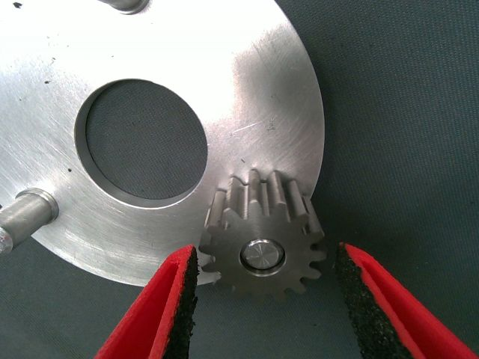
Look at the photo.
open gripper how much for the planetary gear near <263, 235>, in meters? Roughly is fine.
I'd say 0.04 meters.
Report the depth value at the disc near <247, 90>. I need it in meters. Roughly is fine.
Maybe 0.10 meters.
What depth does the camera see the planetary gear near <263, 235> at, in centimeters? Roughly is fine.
The camera is 9 centimeters from the planetary gear near <263, 235>.
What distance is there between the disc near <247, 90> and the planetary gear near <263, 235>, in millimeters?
My estimate is 49 millimeters.
